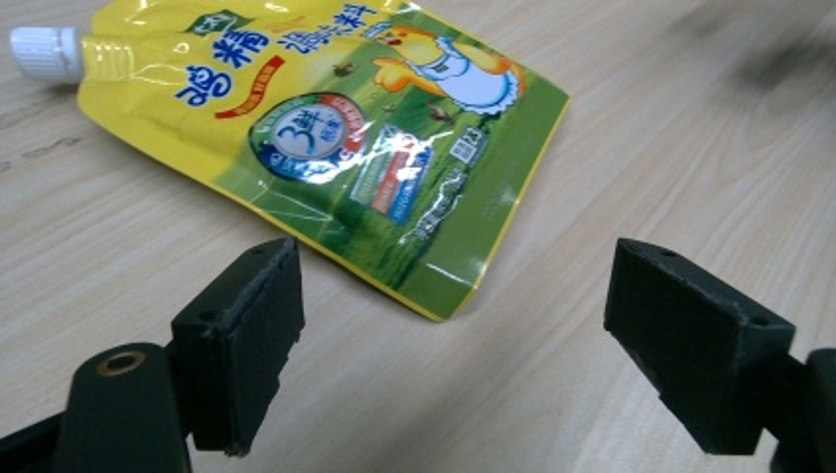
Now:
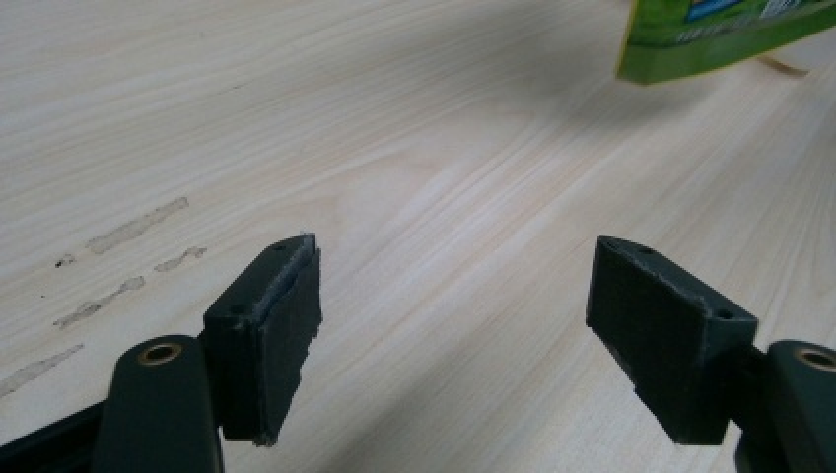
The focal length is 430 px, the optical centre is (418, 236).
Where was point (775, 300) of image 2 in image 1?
[673, 193]
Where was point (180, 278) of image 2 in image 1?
[54, 168]
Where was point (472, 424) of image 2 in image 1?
[334, 296]
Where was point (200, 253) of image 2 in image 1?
[78, 146]
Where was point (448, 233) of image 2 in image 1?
hidden
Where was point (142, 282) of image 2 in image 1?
[13, 171]
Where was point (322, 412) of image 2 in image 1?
[182, 284]
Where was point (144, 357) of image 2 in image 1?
on the gripper
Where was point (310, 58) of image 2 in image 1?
out of view
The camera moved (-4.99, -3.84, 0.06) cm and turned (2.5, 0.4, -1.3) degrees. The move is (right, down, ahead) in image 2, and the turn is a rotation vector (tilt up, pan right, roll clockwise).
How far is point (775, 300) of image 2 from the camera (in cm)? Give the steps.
Same point in image 1: (673, 193)
Lens distortion: small
Corrected for the turn = (673, 193) rotated by (-2.5, -0.4, 1.3) degrees = (669, 218)
Shift in x = 669 - 775 = -106 px
Pixels from centre = 669 - 418 = 251 px
Depth = (focal length × move right - pixels from centre × move ahead) / shift = (430 × (-4.99) - 251 × 0.06) / (-106) = (-2145.7 - 15.06) / (-106) = -2160.76 / (-106) = 20.4 cm
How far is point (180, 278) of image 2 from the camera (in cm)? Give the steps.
Same point in image 1: (54, 168)
Lens distortion: small
Corrected for the turn = (54, 168) rotated by (-2.5, -0.4, 1.3) degrees = (53, 179)
Shift in x = 53 - 180 = -127 px
Pixels from centre = 53 - 418 = -365 px
Depth = (focal length × move right - pixels from centre × move ahead) / shift = (430 × (-4.99) - (-365) × 0.06) / (-127) = (-2145.7 - (-21.9)) / (-127) = -2123.8 / (-127) = 16.7 cm
